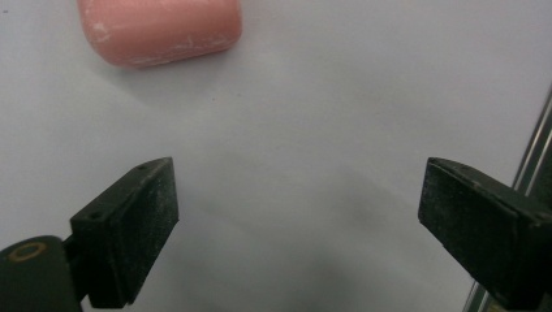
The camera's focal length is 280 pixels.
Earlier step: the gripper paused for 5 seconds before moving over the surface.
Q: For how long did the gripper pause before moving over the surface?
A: 5 seconds
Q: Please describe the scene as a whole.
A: Two dark gripper fingers stand apart in the lower part of the view, with nothing held between them. A smooth pink object with rounded corners and some pale scuffs lies on a pale surface and is cut off by the top edge. A dark item with a shiny edge is partly visible at the right.
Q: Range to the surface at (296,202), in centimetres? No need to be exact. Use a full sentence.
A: The distance between the lens and the surface at (296,202) is 12 centimeters.
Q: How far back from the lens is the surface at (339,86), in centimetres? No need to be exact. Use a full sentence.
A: The range from the camera to the surface at (339,86) is 12 centimeters.
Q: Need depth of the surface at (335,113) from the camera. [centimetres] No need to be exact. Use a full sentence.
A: The camera's distance to the surface at (335,113) comes out to 12 centimeters.
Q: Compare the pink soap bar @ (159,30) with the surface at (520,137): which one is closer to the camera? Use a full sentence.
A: Out of the pink soap bar @ (159,30) and the surface at (520,137), closest to the camera is the pink soap bar @ (159,30).
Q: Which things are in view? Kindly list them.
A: In view are a smooth pink object, two dark gripper fingers, a pale surface and a dark item with a shiny edge at the right.
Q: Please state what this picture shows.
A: The picture shows a wrist-camera view of two dark gripper fingers above a pale surface, with a smooth pink object partly visible at the top edge.
